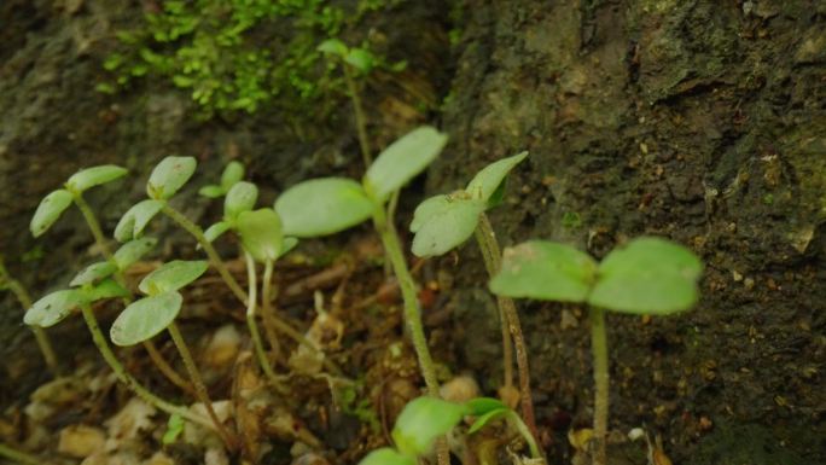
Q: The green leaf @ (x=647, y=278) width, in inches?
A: approx. 0.5 inches
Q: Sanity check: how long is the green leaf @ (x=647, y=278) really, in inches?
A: approx. 0.7 inches
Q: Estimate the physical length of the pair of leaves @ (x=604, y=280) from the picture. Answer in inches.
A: approx. 1.3 inches
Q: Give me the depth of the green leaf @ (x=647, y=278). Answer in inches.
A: approx. 5.9 inches
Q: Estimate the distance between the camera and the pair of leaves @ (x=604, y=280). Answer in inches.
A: approx. 6.0 inches
